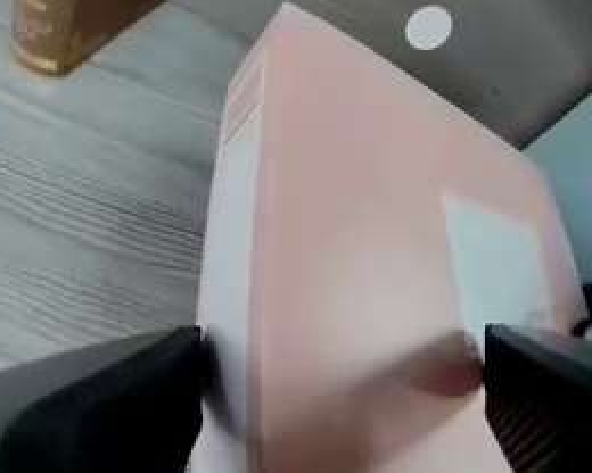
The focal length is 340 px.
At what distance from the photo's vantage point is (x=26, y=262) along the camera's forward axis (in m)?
0.143

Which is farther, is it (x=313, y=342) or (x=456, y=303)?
(x=456, y=303)

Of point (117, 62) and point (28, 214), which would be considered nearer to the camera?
point (28, 214)

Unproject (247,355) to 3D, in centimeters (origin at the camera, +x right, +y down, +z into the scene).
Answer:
(-1.3, 3.2, 9.3)

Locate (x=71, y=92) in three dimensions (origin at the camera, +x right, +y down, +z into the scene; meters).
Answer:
(-0.144, -0.084, 0.188)

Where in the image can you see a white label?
(499, 267)

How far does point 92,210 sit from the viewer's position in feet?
0.560

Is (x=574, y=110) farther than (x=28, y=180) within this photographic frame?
Yes

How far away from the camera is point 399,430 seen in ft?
0.337

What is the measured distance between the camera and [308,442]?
0.300 ft

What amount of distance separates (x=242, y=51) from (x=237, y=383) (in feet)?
1.000

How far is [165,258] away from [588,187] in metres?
0.438

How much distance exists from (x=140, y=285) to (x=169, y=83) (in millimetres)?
154

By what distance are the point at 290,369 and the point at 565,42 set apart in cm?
44.8

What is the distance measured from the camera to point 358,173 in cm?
10.9

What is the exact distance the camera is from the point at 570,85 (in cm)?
33.5

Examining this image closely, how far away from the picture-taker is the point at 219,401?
10.1 cm

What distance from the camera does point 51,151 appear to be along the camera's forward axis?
168 mm
